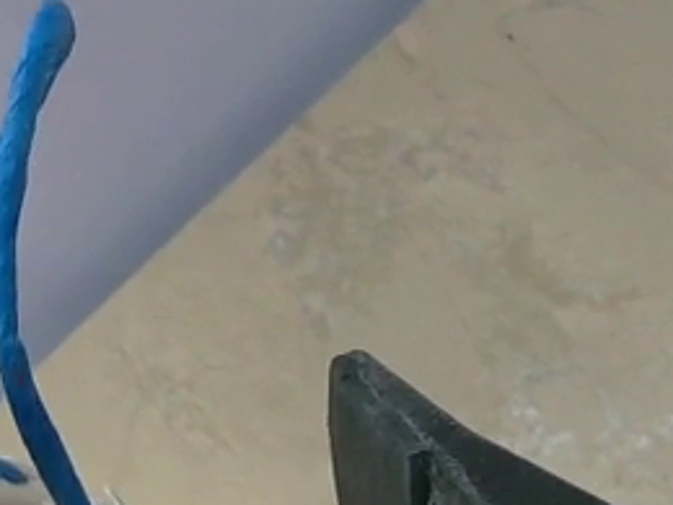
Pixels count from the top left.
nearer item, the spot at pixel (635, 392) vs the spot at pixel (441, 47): the spot at pixel (635, 392)
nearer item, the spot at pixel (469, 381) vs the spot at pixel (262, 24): the spot at pixel (469, 381)
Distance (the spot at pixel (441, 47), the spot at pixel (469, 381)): 186 mm
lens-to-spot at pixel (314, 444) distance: 462 mm
